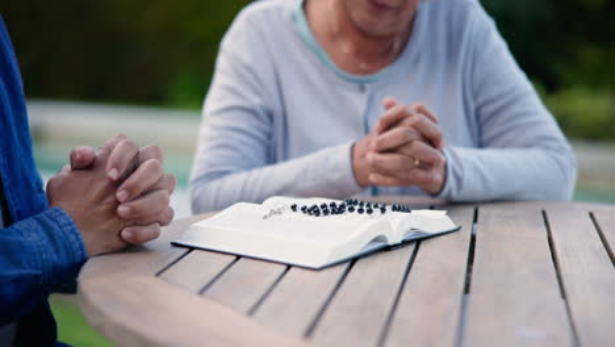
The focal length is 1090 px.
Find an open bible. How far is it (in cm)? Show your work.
Pixel: (309, 230)
Endpoints: (175, 241), (459, 228)
Span in the image = √((459 − 175)² + (241 − 228)²) = 284 px
Actual span ≈ 28.1 cm
Distance from the camera = focal length × actual span ÷ span in the image = 1090 × 28.1 ÷ 284 = 107.8 cm
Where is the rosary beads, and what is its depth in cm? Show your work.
Pixel: (348, 208)
Endpoints: (291, 208), (409, 208)
Span in the image = 409 − 291 = 118 px
Actual span ≈ 12.4 cm
Distance from the camera = focal length × actual span ÷ span in the image = 1090 × 12.4 ÷ 118 = 114.5 cm
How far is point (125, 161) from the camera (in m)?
1.088
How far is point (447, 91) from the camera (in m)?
1.618
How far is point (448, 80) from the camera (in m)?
1.617
